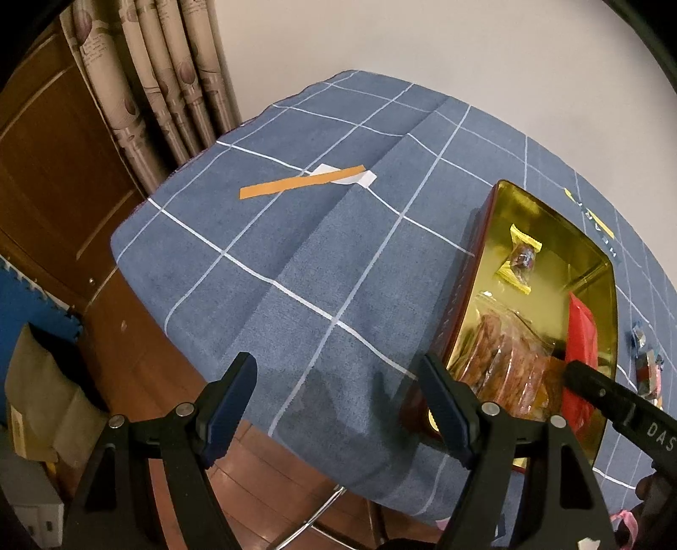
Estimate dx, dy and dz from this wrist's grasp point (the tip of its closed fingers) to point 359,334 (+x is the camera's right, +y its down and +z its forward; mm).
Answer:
(16, -2, 51)

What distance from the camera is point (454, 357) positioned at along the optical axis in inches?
6.53

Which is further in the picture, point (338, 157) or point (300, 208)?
point (338, 157)

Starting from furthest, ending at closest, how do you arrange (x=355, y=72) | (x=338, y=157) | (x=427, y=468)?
(x=355, y=72) > (x=338, y=157) > (x=427, y=468)

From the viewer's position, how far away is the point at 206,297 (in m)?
0.20

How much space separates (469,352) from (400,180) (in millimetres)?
186

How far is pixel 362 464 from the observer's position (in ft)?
0.48

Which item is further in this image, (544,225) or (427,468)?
(544,225)

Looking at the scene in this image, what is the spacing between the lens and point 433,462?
14.6 cm

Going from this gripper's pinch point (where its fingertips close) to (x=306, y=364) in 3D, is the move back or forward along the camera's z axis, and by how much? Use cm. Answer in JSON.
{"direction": "forward", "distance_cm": 4.4}

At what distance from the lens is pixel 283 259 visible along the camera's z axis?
218 millimetres

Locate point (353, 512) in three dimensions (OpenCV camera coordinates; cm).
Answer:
(4.1, 59.5, 50.0)

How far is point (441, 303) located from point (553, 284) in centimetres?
14.7

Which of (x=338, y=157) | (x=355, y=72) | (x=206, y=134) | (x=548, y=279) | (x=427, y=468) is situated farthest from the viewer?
(x=206, y=134)

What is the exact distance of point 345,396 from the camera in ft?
0.55

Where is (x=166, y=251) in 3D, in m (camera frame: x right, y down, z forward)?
(-0.174, -0.036, 0.222)

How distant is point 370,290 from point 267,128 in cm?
28.3

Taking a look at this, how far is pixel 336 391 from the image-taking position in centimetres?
16.8

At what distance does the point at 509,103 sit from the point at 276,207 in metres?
0.47

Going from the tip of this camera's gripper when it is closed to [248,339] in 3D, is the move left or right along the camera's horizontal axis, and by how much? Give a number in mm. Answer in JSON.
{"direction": "left", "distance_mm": 65}

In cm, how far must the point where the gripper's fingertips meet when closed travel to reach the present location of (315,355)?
5.0

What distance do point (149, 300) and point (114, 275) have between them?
0.98 meters

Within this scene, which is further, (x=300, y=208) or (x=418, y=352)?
(x=300, y=208)

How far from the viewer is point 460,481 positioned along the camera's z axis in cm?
13.6

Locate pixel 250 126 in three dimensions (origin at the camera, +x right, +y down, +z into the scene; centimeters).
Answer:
(-12.9, -23.9, 31.7)

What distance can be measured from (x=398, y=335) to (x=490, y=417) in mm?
122

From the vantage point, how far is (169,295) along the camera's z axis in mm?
201
